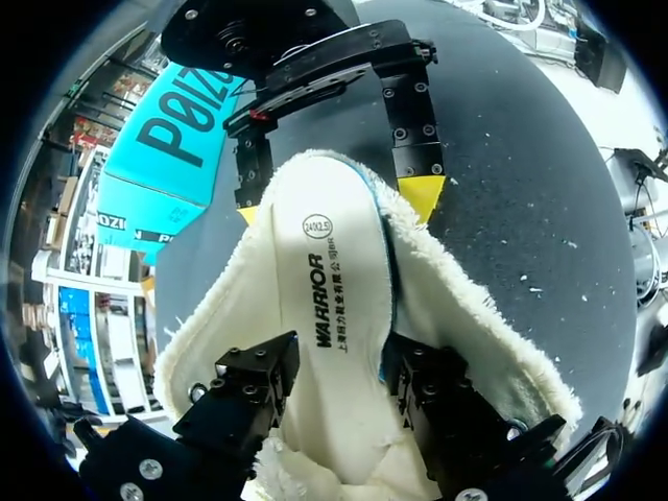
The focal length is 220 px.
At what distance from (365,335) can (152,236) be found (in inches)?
14.76

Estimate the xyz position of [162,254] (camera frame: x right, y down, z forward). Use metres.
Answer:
(-0.317, -0.004, 0.300)

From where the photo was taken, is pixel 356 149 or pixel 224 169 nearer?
pixel 356 149

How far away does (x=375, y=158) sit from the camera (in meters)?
0.13

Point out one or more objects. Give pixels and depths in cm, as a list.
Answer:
- insole [328, 282]: 10.2 cm

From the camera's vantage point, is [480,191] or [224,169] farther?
[224,169]

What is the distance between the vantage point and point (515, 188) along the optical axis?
9.1 centimetres

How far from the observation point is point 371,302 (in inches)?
3.75

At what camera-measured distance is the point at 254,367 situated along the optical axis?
7.1 cm

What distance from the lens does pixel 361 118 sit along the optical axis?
14.4 centimetres

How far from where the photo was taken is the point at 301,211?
0.10 meters

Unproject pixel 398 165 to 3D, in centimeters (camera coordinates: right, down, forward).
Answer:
(2.3, -3.6, 8.1)

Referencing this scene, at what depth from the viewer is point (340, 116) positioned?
0.505 feet

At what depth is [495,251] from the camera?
0.09m

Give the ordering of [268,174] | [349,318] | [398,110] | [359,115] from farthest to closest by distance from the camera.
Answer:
[359,115]
[268,174]
[349,318]
[398,110]

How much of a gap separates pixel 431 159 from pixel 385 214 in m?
0.03

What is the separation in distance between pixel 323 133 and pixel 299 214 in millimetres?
98

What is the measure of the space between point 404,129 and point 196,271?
0.25 meters
